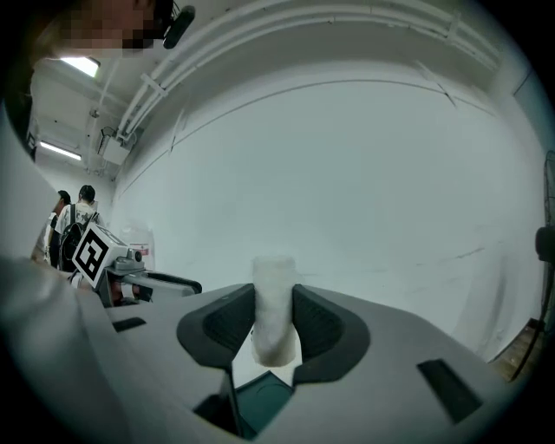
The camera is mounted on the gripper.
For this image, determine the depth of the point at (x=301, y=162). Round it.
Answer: 0.59 m
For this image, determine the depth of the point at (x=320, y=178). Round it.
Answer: 0.55 m
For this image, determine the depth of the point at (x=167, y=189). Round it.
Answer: 0.97 m
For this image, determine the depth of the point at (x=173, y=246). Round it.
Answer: 0.82 m
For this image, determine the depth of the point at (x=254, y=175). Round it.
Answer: 0.67 m
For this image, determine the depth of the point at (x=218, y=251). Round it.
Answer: 0.67 m
